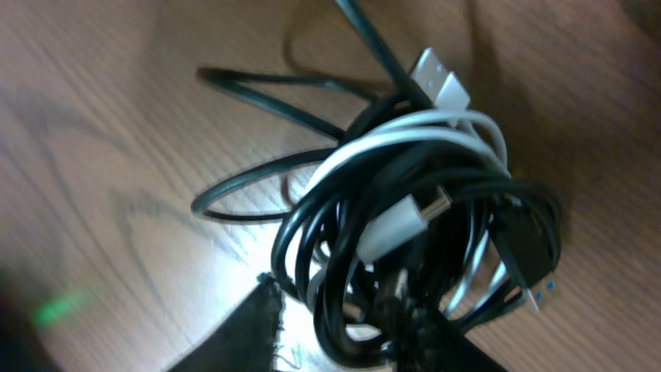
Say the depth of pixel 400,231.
Roughly 7.5 cm.

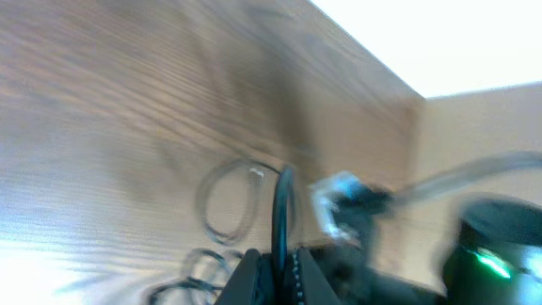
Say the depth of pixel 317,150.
Roughly 64.5 cm.

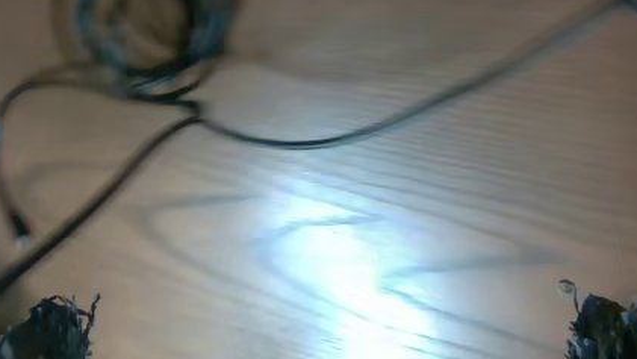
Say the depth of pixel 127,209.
Roughly 37.8 cm.

